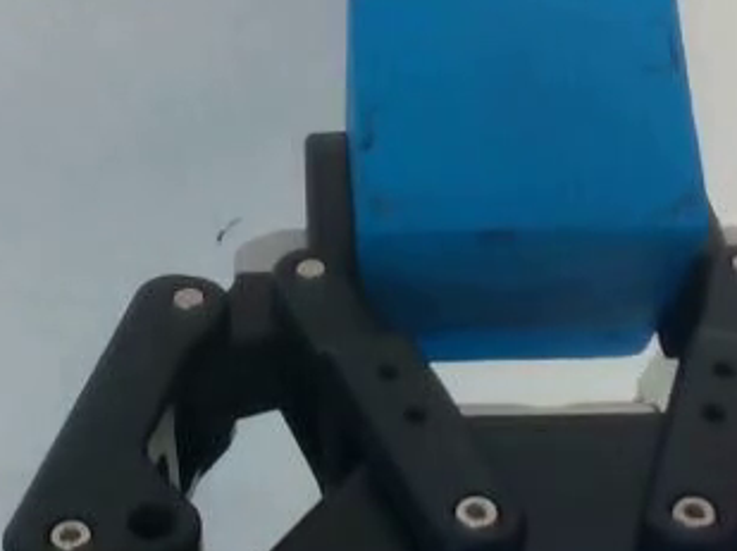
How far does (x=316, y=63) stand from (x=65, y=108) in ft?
0.263

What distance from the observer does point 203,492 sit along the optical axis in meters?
0.655

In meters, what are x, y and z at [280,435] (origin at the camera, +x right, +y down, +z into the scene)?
(-0.037, 0.067, 0.606)

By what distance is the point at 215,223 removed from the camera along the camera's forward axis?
0.491 m

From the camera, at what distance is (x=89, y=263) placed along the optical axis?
20.14 inches

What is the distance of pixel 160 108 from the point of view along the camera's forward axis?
1.464 ft

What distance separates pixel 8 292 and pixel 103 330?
0.129 feet

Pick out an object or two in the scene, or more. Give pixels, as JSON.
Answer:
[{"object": "large blue block", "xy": [525, 141]}]

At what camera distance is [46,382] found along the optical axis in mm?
577

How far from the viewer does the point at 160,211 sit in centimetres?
48.7

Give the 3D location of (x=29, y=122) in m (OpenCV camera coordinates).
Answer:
(-0.105, -0.047, 0.452)

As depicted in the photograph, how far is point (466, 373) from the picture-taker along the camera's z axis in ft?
1.830

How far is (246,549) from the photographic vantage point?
69.9 centimetres
